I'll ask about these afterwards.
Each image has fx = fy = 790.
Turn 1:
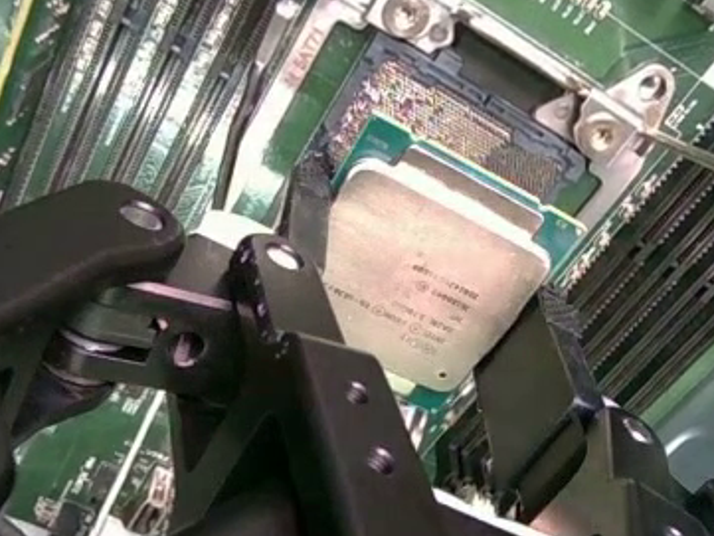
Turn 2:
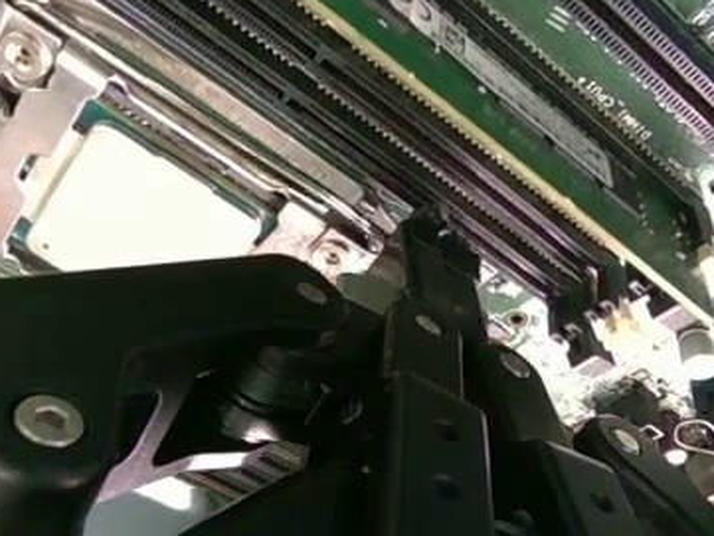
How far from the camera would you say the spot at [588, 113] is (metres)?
0.138
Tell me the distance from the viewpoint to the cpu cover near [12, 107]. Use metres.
0.153
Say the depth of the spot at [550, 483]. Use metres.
0.091
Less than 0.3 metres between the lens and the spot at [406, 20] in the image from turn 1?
Yes
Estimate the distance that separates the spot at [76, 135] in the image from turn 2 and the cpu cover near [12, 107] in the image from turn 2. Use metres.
0.014
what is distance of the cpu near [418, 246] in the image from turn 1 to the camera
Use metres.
0.142
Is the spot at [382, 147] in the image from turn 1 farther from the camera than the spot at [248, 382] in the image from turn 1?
Yes
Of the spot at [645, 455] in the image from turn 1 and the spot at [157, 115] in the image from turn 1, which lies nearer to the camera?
spot at [645, 455] in the image from turn 1
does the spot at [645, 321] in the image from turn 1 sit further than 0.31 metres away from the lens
No
